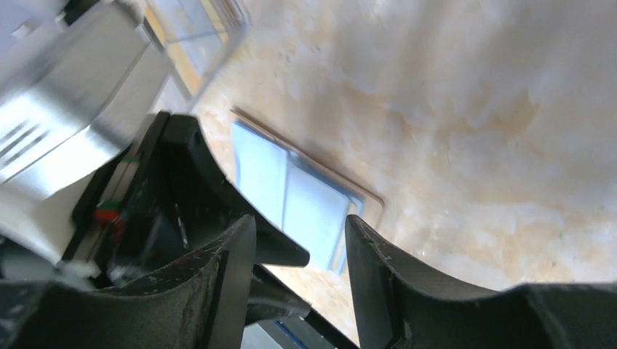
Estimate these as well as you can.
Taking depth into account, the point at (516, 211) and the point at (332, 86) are 0.123 metres apart.
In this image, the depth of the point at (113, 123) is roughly 0.074 metres.
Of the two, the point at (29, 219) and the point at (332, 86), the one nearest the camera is the point at (29, 219).
